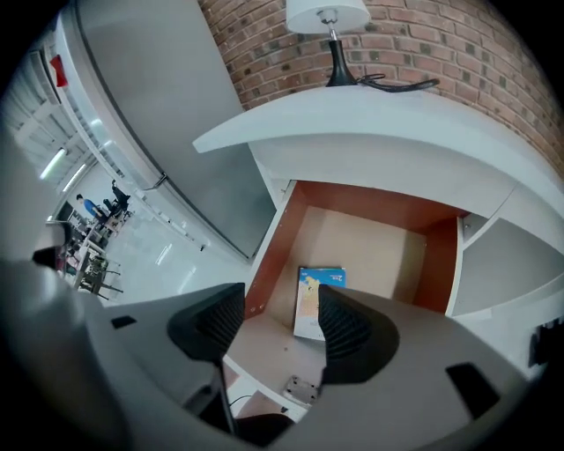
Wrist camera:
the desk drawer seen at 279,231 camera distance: 9 inches.
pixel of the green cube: Not found.
